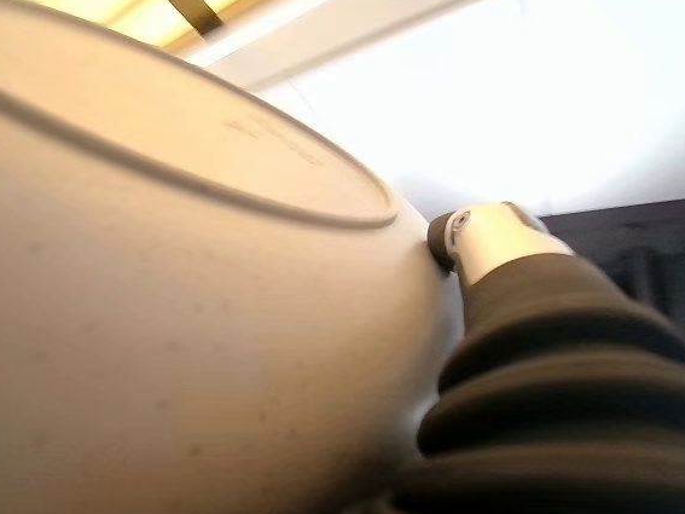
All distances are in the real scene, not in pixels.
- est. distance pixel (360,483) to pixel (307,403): 2.0 centimeters
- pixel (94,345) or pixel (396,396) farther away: pixel (396,396)
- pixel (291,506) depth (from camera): 6.1 centimeters
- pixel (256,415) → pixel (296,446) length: 1.0 centimeters
